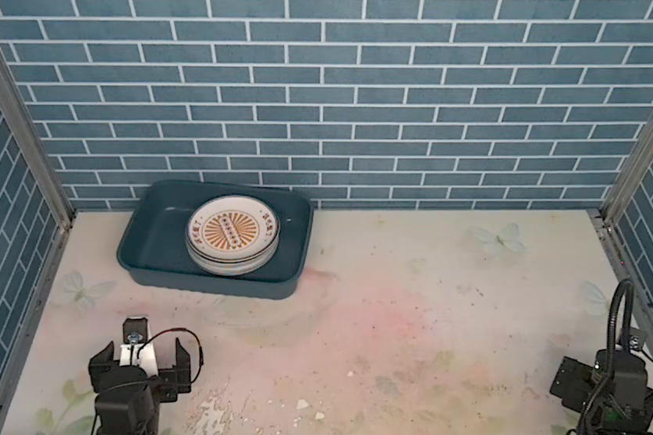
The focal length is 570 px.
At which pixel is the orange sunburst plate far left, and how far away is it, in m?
(229, 235), 1.130 m
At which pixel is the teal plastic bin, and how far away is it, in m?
(155, 258), 1.163 m
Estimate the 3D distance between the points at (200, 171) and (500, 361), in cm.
70.8
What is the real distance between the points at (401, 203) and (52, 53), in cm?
74.4
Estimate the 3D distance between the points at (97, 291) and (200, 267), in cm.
20.7
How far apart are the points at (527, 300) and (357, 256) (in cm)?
34.1
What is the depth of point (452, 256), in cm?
118.1
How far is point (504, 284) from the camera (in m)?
1.128
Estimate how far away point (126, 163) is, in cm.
119.4
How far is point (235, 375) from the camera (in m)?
0.995
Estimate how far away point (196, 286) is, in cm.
112.1
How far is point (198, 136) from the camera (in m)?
1.146
